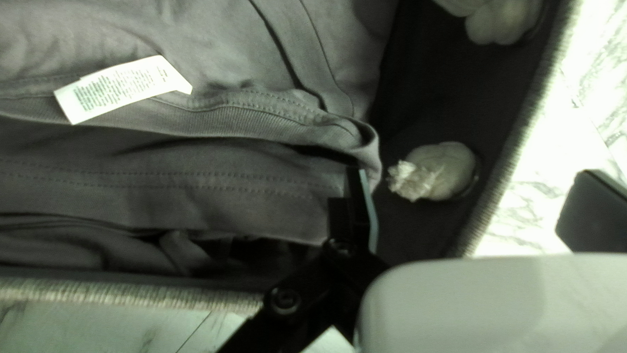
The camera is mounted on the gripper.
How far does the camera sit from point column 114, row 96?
Somewhere near 14.9cm.
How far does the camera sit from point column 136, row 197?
Somewhere near 16.1cm.
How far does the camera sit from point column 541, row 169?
Somewhere near 30.7cm.
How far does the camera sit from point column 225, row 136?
Somewhere near 17.0cm.
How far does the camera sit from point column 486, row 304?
Somewhere near 6.7cm.
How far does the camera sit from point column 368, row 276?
Somewhere near 9.2cm.
